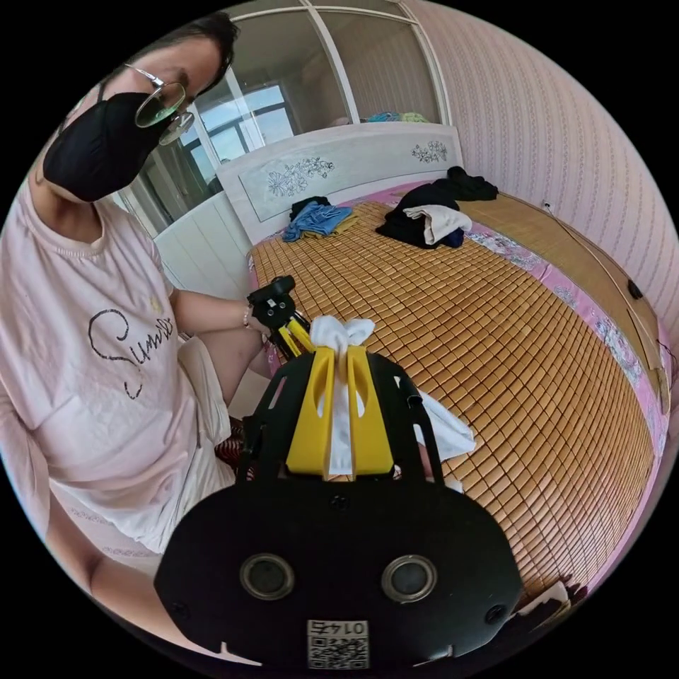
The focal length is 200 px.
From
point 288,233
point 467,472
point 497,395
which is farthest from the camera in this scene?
point 288,233

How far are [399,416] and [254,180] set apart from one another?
49.69 inches

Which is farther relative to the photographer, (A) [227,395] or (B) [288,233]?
(B) [288,233]

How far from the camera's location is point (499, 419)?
270mm

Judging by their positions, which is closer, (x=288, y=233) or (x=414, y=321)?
(x=414, y=321)

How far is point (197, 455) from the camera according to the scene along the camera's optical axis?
10.25 inches

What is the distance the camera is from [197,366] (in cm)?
38.6

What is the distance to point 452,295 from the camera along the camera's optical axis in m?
0.457

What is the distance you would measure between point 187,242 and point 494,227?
5.544 feet

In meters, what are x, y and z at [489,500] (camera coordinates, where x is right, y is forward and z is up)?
(0.235, 0.203, -0.241)

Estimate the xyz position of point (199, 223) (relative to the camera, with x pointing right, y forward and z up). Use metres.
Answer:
(-0.872, 0.890, 0.766)

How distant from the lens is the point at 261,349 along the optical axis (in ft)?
1.971

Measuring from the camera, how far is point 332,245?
73.8 cm

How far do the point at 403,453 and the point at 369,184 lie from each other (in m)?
1.427

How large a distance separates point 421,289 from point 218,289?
1.394 m

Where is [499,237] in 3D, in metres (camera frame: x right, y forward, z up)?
(0.643, 0.572, 0.447)

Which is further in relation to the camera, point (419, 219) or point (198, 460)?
point (419, 219)

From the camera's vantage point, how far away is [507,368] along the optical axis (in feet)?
1.035

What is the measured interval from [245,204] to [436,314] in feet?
3.648

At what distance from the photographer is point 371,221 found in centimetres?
81.0

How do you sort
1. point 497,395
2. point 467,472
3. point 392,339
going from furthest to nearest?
1. point 392,339
2. point 497,395
3. point 467,472

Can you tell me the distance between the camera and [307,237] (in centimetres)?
84.3

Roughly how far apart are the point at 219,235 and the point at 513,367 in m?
1.522
